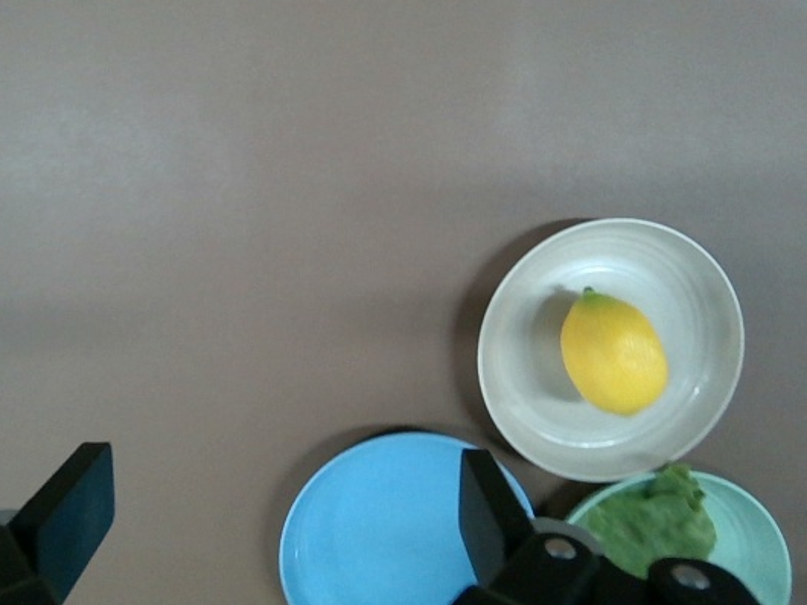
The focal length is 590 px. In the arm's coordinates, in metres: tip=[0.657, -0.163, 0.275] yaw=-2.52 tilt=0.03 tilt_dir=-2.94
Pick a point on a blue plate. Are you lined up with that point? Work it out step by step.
Blue plate: at (372, 540)
Where the gripper would land: (301, 300)
Error right in the image: about 0.051 m
Error up in the image: about -0.190 m
Image right, in the arm's axes = (cos(yaw), sin(yaw)) = (cos(-2.52), sin(-2.52)) = (-0.813, -0.582)
Image up, in the arm's axes = (-sin(yaw), cos(yaw)) = (0.582, -0.813)
Move = error right * image right + error up * image up = 0.051 * (-0.813, -0.582) + (-0.190) * (0.582, -0.813) = (-0.152, 0.125) m
New position = tip + move = (0.657, -0.163) + (-0.152, 0.125) = (0.505, -0.038) m
Length of the move = sqrt((-0.152)^2 + 0.125^2) = 0.197 m
Lined up (within 0.02 m)? 0.197 >= 0.02, so no
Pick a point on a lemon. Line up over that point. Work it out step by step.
Lemon: at (615, 361)
Where the gripper would land: (301, 300)
Error right in the image: about 0.205 m
Error up in the image: about -0.034 m
Image right, in the arm's axes = (cos(yaw), sin(yaw)) = (cos(-2.52), sin(-2.52)) = (-0.813, -0.582)
Image up, in the arm's axes = (-sin(yaw), cos(yaw)) = (0.582, -0.813)
Move = error right * image right + error up * image up = 0.205 * (-0.813, -0.582) + (-0.034) * (0.582, -0.813) = (-0.186, -0.092) m
New position = tip + move = (0.657, -0.163) + (-0.186, -0.092) = (0.471, -0.255) m
Length of the move = sqrt((-0.186)^2 + (-0.092)^2) = 0.208 m
Lined up before moving (within 0.02 m)? 0.208 >= 0.02, so no
